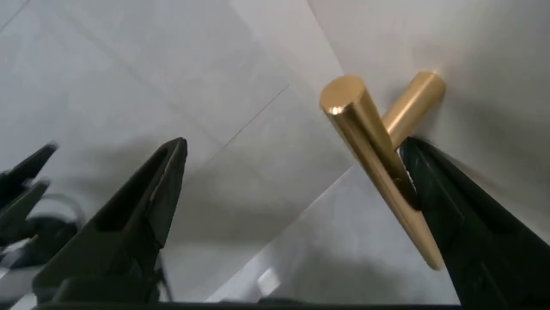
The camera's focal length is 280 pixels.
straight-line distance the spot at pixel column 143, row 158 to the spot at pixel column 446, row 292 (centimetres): 69
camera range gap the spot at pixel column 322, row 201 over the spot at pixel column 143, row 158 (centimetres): 28
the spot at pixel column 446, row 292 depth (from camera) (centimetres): 58
